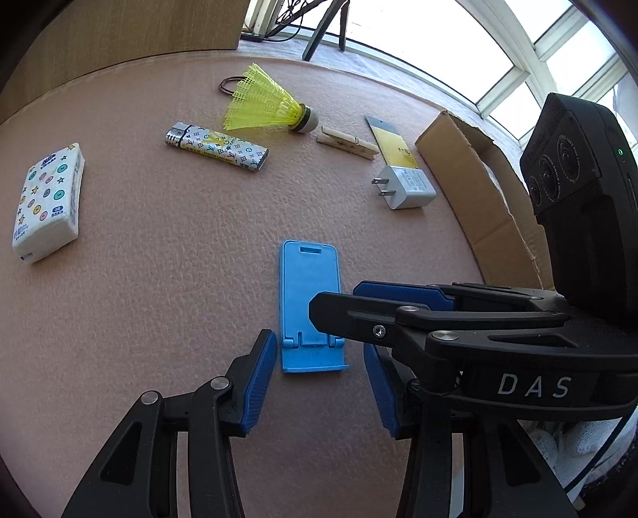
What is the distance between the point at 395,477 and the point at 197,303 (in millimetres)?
167

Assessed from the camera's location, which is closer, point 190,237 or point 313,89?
point 190,237

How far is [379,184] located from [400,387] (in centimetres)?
17.7

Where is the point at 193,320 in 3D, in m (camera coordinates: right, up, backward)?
(-0.066, -0.025, -0.114)

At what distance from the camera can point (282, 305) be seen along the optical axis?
13.1cm

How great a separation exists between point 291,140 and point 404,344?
18.7 cm

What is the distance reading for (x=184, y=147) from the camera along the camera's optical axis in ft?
0.471

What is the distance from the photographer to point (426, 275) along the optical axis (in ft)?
0.616

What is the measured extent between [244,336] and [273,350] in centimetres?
2.0

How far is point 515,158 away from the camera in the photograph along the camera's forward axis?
2.299 feet

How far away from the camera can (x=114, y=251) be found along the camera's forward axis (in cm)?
10.6

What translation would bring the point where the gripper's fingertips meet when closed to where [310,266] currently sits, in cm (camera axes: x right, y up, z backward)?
(-0.6, 3.8, -1.4)

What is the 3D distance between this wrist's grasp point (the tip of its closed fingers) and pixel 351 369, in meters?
0.030

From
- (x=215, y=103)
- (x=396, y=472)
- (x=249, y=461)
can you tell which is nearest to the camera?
(x=249, y=461)

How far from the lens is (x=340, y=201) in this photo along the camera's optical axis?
0.596ft

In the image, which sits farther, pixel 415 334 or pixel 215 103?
pixel 215 103

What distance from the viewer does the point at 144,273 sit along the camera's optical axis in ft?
0.363

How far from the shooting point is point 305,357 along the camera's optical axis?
12.5 cm

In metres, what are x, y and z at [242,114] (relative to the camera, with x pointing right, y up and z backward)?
(-0.056, 0.113, -0.144)

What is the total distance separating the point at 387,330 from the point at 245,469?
10.4 centimetres

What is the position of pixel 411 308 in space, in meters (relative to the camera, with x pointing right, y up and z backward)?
(0.032, -0.013, -0.082)

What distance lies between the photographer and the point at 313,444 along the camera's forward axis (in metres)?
0.111

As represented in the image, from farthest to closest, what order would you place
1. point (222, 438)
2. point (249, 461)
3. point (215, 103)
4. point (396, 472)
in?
point (215, 103)
point (396, 472)
point (249, 461)
point (222, 438)

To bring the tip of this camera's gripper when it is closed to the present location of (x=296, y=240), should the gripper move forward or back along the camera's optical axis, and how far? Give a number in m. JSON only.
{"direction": "forward", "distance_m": 0.024}

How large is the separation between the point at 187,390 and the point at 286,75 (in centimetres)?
34.3

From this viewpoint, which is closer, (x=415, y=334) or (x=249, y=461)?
(x=415, y=334)

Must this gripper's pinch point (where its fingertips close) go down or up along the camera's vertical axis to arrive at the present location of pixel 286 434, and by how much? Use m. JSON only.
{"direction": "down", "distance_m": 0.051}
